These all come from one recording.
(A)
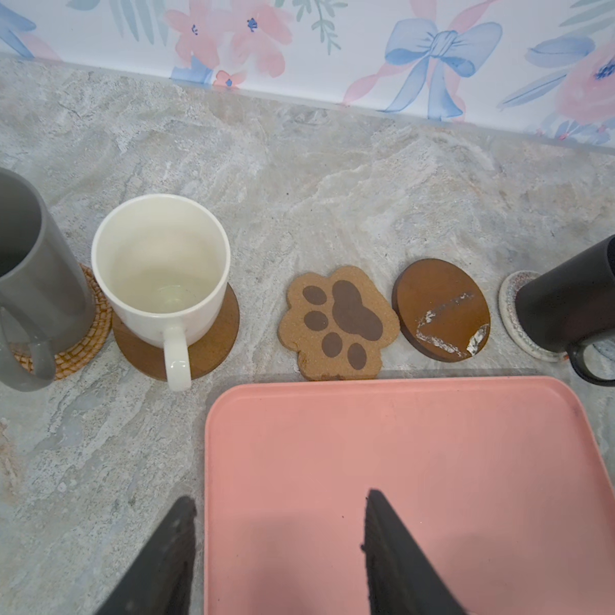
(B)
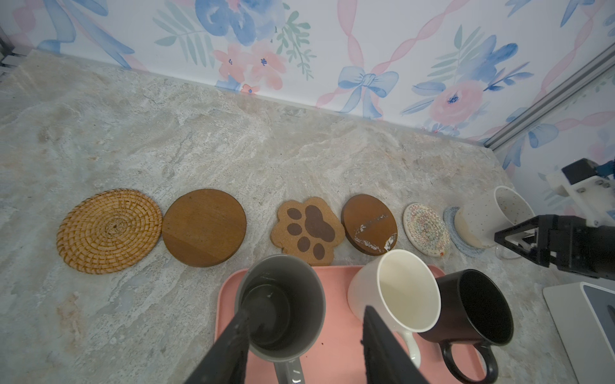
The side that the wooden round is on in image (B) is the left.
